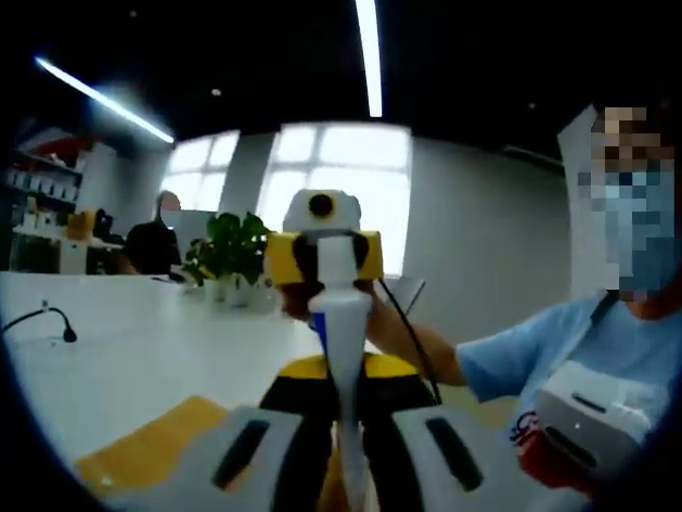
Depth-wise, of the point at (x=217, y=200) and the point at (x=467, y=202), the nearer is the point at (x=467, y=202).
Depth-wise, of the point at (x=189, y=166) and the point at (x=525, y=270), the nearer is the point at (x=525, y=270).
Depth-wise, of the point at (x=491, y=282) and the point at (x=224, y=202), the nearer is the point at (x=491, y=282).
Between the point at (x=189, y=166) and the point at (x=224, y=202), the distance is 1.32 metres.
